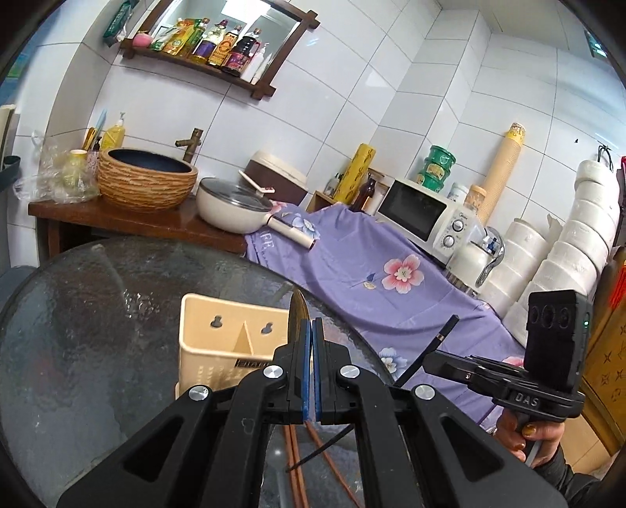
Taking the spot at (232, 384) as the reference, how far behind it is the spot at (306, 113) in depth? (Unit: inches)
34.0 in
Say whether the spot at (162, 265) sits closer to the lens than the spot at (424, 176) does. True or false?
true
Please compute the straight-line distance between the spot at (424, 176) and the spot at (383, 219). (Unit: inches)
11.6 in
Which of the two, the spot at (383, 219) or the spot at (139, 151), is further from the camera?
the spot at (383, 219)
